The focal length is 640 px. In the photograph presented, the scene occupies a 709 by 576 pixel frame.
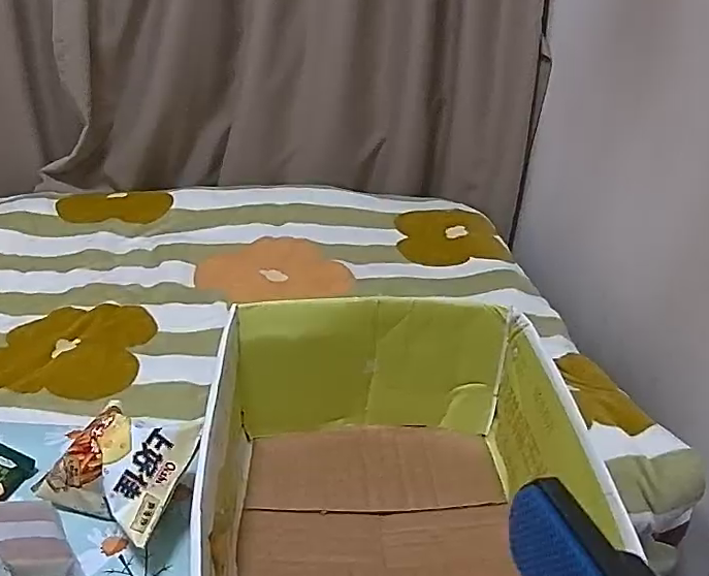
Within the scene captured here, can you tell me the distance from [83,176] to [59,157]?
8.4cm

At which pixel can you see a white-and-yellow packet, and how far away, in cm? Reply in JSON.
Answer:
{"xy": [150, 493], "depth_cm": 41.9}

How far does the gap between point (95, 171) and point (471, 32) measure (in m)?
0.974

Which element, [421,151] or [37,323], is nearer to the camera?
[37,323]

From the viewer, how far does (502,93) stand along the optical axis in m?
1.487

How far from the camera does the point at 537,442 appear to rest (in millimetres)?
413

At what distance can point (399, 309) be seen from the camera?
517 mm

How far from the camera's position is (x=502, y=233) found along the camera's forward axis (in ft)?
5.351

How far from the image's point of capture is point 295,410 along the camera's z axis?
0.516 m

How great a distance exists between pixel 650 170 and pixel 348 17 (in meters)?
0.744

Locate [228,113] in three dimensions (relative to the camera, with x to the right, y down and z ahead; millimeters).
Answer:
(-294, -423, 1475)

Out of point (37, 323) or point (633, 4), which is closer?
point (37, 323)

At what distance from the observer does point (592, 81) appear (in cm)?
124.3

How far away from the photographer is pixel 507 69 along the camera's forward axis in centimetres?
145.6

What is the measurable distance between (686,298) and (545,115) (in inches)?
26.35

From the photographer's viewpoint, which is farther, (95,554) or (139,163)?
(139,163)

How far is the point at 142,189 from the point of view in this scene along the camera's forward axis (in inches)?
58.26

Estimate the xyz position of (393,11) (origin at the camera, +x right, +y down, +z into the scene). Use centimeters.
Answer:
(11.1, -64.6, 140.7)
